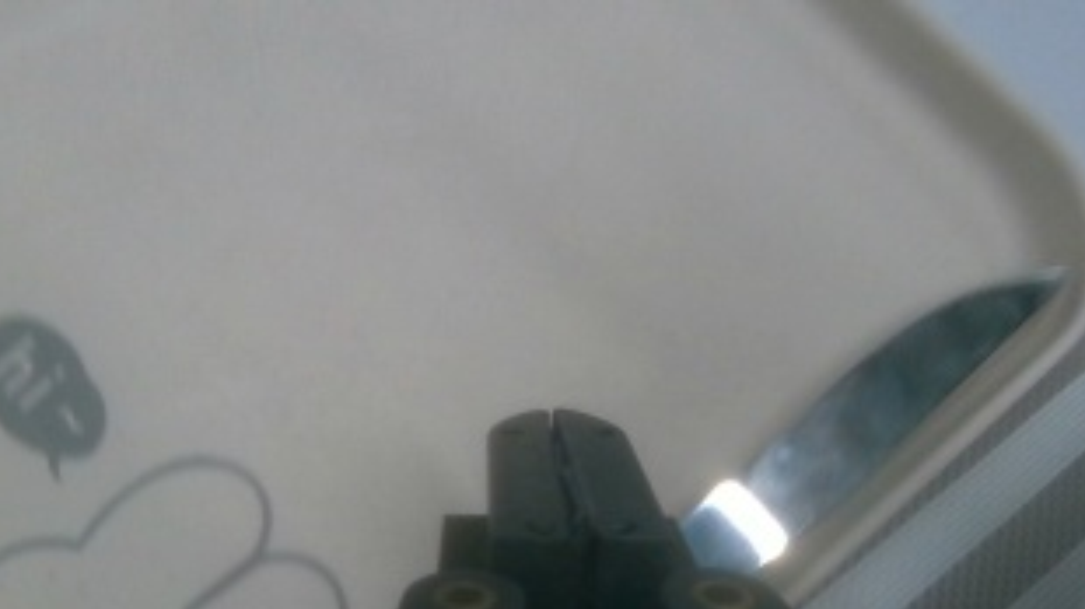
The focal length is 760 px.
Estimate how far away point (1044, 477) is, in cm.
14.6
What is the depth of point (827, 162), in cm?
16.0
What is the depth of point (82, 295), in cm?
14.9
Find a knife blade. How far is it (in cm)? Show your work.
Pixel: (876, 393)
Edge pixels: (843, 375), (903, 443)
Span in the image = sqrt((903 - 843)**2 + (443 - 375)**2) = 91 px
True span ~ 1.7 cm
Depth = focal length * true span / span in the image = 760 * 1.7 / 91 = 14.2 cm
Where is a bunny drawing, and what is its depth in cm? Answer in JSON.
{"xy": [96, 579], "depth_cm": 13.7}
